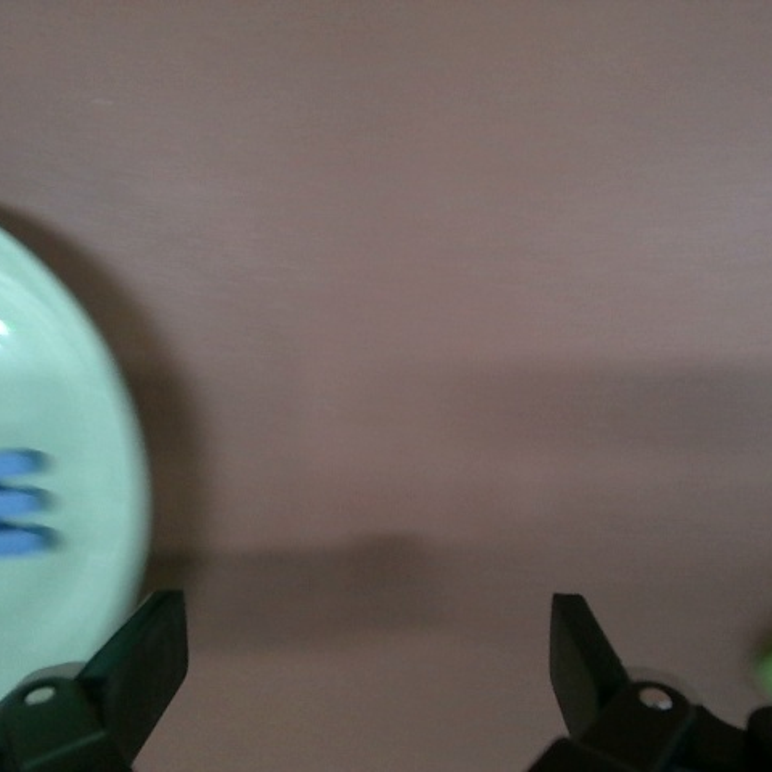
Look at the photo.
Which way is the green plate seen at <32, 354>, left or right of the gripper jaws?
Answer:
Left
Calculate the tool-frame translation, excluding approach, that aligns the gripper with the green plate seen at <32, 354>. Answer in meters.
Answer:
0.116 m left, 0.071 m up
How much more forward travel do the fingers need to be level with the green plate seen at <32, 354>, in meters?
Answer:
About 0.051 m
